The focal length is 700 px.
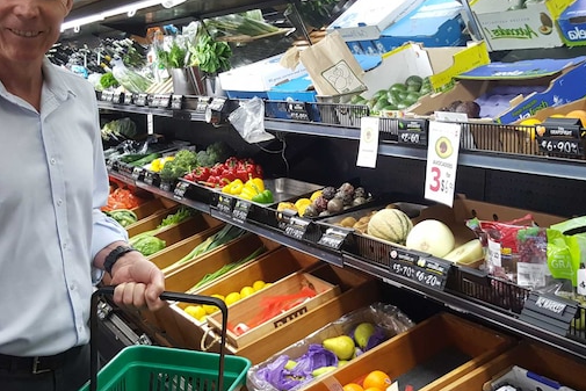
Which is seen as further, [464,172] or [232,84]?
[232,84]

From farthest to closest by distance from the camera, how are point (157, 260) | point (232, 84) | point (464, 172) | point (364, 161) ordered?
point (157, 260), point (232, 84), point (464, 172), point (364, 161)

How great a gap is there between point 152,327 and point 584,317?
2.34 metres

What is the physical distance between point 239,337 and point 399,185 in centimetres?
97

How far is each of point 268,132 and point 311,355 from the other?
1.19 metres

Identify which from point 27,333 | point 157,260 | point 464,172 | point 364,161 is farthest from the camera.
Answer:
point 157,260

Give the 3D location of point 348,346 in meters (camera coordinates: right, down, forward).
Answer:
(0.20, 0.54, 2.50)

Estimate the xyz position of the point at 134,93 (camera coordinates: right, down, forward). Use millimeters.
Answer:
(-953, -614, 4203)

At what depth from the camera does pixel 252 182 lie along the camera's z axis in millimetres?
3278

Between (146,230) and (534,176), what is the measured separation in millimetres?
2571

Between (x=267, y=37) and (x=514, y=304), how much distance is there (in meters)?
2.18

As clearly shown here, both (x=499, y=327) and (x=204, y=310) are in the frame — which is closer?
(x=499, y=327)

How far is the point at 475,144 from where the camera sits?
5.64 feet

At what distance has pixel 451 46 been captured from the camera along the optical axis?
90.6 inches

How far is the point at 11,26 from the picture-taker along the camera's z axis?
1625 mm

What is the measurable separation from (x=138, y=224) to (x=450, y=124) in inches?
110

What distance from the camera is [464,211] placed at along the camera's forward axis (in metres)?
2.40

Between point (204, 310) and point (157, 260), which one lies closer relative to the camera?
point (204, 310)

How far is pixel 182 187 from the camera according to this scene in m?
3.45

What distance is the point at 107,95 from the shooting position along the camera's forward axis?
4.54m

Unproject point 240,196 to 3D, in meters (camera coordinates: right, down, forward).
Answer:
(-0.23, 0.00, 3.11)

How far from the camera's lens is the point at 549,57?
2.14 meters

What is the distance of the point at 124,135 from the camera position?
5.43 m
